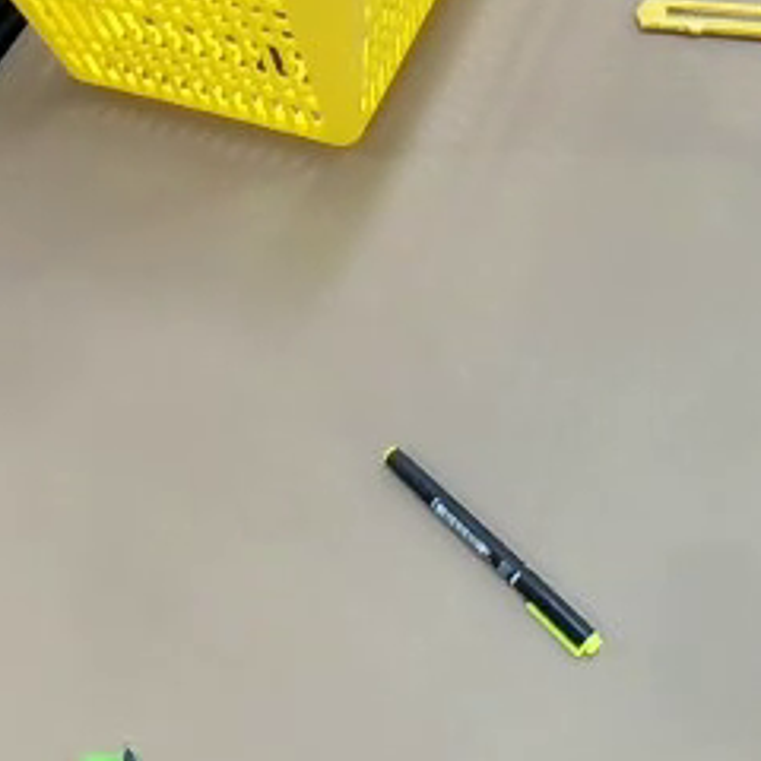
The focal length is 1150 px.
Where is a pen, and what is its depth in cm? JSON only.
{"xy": [581, 642], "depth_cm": 49.4}
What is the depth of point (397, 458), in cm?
53.5
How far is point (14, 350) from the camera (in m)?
0.585
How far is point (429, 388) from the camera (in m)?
0.557
